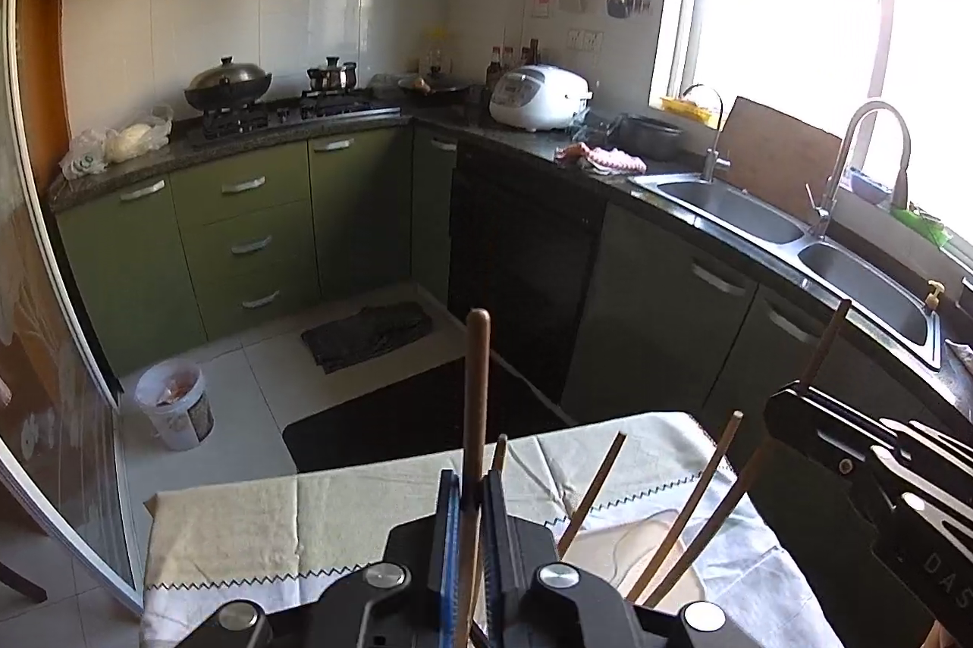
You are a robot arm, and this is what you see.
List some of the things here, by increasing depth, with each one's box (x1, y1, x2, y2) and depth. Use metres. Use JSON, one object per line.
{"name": "wooden cutting board", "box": [719, 97, 841, 224], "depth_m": 0.991}
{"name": "white plastic bag", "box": [105, 105, 173, 163], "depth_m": 1.157}
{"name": "cooking pot", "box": [184, 57, 271, 112], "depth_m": 1.157}
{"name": "cooking pot", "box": [607, 114, 683, 161], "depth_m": 1.201}
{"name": "white rice cooker", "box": [490, 65, 592, 131], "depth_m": 1.219}
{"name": "white plastic bucket", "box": [134, 359, 214, 451], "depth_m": 1.274}
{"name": "cooking pot", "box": [307, 56, 357, 92], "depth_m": 1.431}
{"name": "black floor mat", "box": [283, 359, 566, 473], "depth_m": 1.454}
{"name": "black floor mat", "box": [301, 301, 433, 374], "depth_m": 1.739}

